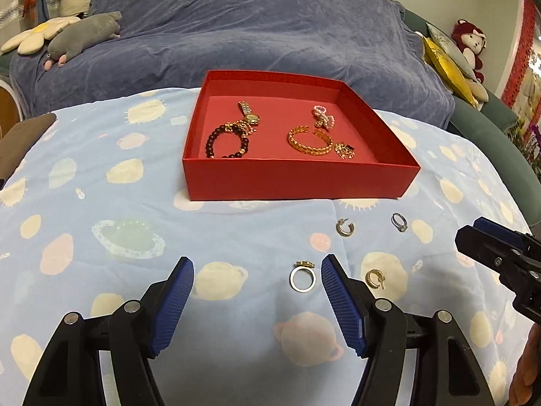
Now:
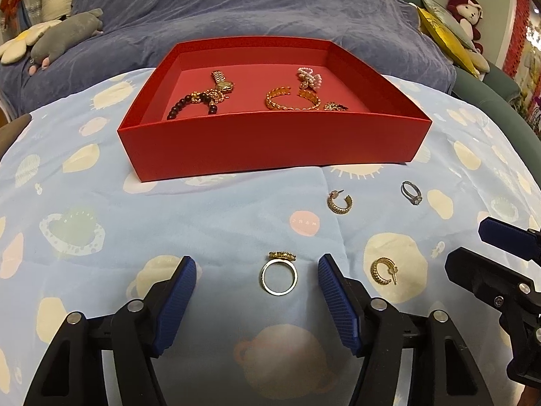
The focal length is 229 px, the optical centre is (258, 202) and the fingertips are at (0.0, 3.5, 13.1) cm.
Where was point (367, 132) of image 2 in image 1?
[368, 176]
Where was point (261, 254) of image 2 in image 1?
[290, 262]
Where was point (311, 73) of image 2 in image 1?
[325, 113]
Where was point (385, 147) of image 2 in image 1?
[381, 186]
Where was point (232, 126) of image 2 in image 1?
[268, 168]
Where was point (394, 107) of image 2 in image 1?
[391, 153]
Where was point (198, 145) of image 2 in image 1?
[244, 179]
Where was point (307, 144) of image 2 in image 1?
[324, 184]
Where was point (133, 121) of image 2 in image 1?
[188, 151]
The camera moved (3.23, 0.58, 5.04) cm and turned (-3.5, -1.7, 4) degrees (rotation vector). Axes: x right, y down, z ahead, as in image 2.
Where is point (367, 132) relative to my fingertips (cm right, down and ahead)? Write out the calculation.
Same point in image 1: (368, 176)
Lens distortion: too large to triangulate
Depth by eye ≈ 14.9 cm
Right of the camera ≈ 8.0 cm
Down from the camera ≈ -5.2 cm
From the fingertips = (right, down, depth) − fingertips = (8.0, -5.2, 14.9) − (0.0, 3.5, 13.1) = (8.0, -8.7, 1.8) cm
Would the fingertips close on that exact spot? no
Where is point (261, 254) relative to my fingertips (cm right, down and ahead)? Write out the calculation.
Same point in image 1: (290, 262)
Lens distortion: small
With the camera's turn undone = (290, 262) rotated by (3.5, 1.7, -4) degrees = (300, 245)
Disparity in x = 300 − 261 = 39 px
Pixels from centre = 300 − 258 = 42 px
Depth = (focal length × move right − pixels from centre × move ahead) ÷ disparity = (229 × 3.23 − 42 × 5.04) ÷ 39 = (739.67 − 211.68) ÷ 39 = 527.99 ÷ 39 = 13.5 cm
Right of the camera = (x − centre x) × depth ÷ focal length = (261 − 258) × 13.5 ÷ 229 = 0.2 cm
Down from the camera = (y − centre y) × depth ÷ focal length = (254 − 202) × 13.5 ÷ 229 = 3.1 cm
From the fingertips = (right, down, depth) − fingertips = (0.2, 3.1, 13.5) − (0.0, 3.5, 13.1) = (0.2, -0.4, 0.4) cm
Would the fingertips close on that exact spot? maybe
